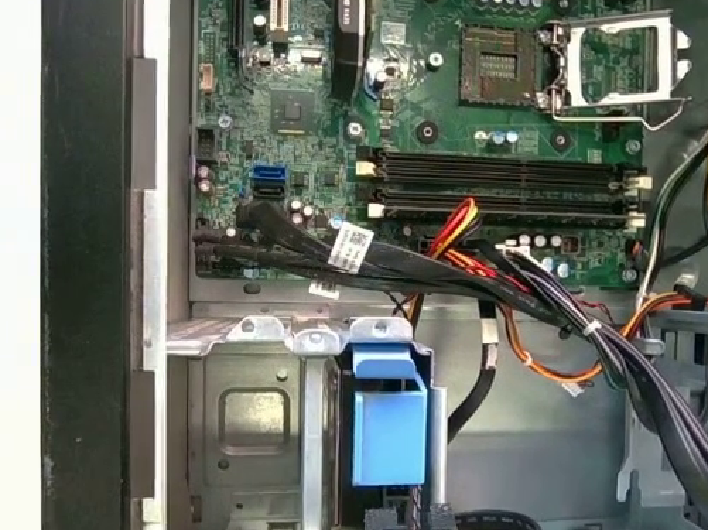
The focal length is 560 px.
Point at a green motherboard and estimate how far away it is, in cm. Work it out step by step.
Location: (437, 93)
Edge pixels: (195, 114), (632, 123)
Apparent size = √((632 - 195)² + (123 - 114)²) = 437 px
Actual size ≈ 23.5 cm
Distance from the camera = focal length × actual size / apparent size = 560 × 23.5 / 437 = 30.1 cm
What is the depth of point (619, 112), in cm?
30.3
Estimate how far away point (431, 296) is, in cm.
31.0
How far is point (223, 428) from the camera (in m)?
0.301
